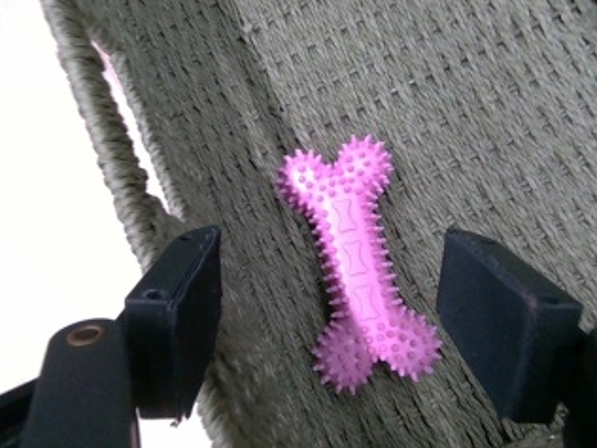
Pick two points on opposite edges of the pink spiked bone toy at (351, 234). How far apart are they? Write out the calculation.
True span ≈ 9.1 cm
Edges: (336, 163), (377, 358)
Apparent span = √((377 − 336)² + (358 − 163)²) = 199 px
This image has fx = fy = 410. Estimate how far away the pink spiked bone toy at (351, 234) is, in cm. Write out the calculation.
Distance = focal length × true span / apparent span = 410 × 9.1 / 199 = 18.7 cm
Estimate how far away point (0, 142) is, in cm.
25.8
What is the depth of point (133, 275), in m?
0.23
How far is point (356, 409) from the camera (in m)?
0.21
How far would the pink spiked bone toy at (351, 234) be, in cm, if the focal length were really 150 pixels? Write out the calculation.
Distance = focal length × true span / apparent span = 150 × 9.1 / 199 = 6.9 cm
